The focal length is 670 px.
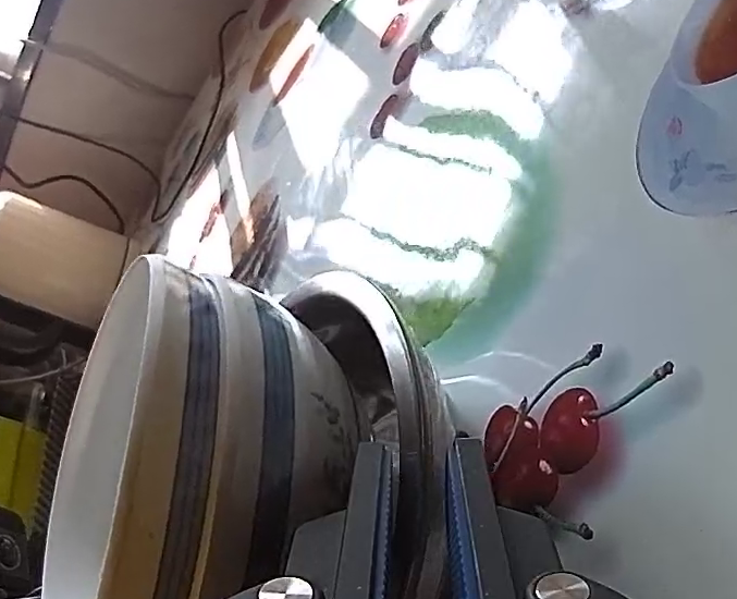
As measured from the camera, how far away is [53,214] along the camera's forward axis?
2.227ft

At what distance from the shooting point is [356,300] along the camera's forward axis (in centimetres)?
15.7

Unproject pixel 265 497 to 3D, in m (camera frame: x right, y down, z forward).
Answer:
(-0.019, 0.035, 0.114)

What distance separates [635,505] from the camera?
12.0 cm

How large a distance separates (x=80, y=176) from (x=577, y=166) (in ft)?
2.555

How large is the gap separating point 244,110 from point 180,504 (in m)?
0.452

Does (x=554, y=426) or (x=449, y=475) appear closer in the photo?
(x=449, y=475)

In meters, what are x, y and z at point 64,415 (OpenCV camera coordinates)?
(-0.377, 0.143, 0.761)

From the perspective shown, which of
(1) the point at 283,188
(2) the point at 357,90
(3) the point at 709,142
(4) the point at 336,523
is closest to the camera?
(4) the point at 336,523

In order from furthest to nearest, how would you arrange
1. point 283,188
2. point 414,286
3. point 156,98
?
point 156,98 → point 283,188 → point 414,286

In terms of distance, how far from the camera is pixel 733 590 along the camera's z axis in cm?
9.5

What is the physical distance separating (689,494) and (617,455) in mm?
20

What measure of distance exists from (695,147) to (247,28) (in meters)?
0.588

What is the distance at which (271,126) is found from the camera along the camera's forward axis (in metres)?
0.421

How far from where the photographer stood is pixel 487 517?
0.097 metres

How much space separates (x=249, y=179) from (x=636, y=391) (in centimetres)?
33.7

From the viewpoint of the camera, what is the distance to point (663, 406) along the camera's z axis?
0.122m

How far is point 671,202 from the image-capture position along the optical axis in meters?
0.136

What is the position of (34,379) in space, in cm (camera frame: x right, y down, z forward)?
(-45.4, 10.9, 82.4)

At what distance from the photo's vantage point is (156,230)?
0.665 meters

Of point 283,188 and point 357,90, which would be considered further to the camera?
point 283,188

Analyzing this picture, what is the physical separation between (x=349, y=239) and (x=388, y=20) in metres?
0.124

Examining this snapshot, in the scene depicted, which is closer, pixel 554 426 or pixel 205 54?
pixel 554 426
